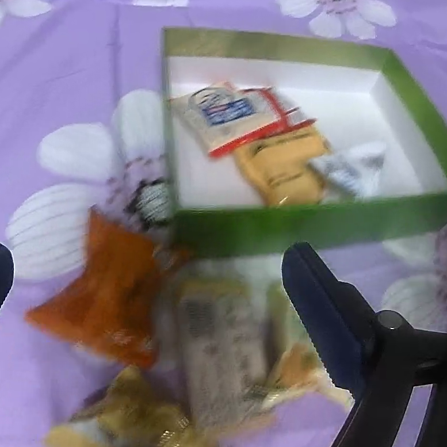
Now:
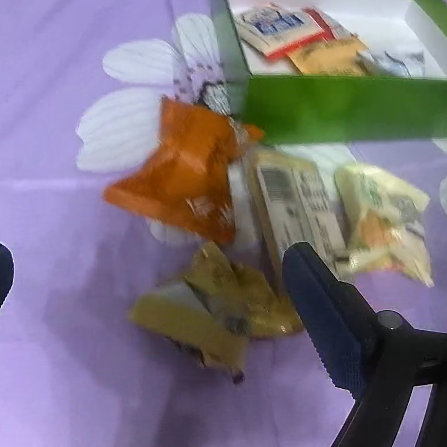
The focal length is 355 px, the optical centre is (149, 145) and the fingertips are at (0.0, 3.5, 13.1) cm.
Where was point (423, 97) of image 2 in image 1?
[376, 204]
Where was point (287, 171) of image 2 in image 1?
[213, 302]
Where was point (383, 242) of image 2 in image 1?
[302, 383]
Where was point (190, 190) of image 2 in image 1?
[109, 321]
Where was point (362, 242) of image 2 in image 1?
[282, 380]
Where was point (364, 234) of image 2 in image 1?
[285, 371]
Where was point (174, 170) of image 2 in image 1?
[94, 300]
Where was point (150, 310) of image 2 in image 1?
[62, 444]
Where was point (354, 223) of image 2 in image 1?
[279, 355]
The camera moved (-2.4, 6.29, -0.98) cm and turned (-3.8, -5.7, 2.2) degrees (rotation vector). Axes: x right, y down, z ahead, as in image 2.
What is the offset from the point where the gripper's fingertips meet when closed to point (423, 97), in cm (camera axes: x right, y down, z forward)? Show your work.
In image 1: (376, 204)
Lens distortion: too large to triangulate
Depth ≈ 20.3 cm
Right of the camera ≈ 20.3 cm
Down from the camera ≈ -3.6 cm
Offset = (right, down, depth) − fingertips = (20.3, -3.6, 20.3) − (0.0, 3.5, 13.1) = (20.3, -7.1, 7.2) cm
If I closed now, would that point be between the fingertips? no
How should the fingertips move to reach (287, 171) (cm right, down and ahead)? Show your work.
In image 1: (213, 302)
Lens distortion: too large to triangulate
Depth ≈ 21.0 cm
Right of the camera ≈ 8.7 cm
Down from the camera ≈ 1.6 cm
Offset = (right, down, depth) − fingertips = (8.7, 1.6, 21.0) − (0.0, 3.5, 13.1) = (8.7, -1.9, 7.9) cm
If I closed now, would that point be between the fingertips? no
